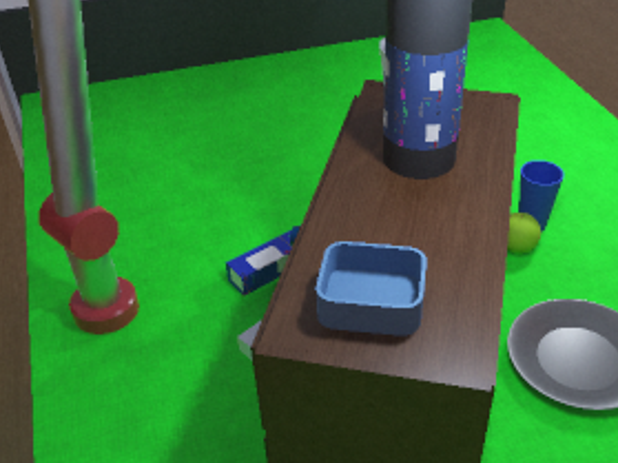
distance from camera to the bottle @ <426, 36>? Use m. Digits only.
0.76
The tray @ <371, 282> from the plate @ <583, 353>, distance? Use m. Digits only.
0.47
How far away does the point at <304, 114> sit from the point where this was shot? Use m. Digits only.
1.58
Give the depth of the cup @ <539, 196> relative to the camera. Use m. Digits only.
1.20
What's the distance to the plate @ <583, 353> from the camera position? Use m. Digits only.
1.04
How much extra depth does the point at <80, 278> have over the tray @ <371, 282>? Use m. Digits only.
0.34
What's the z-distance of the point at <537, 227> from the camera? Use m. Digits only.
1.19
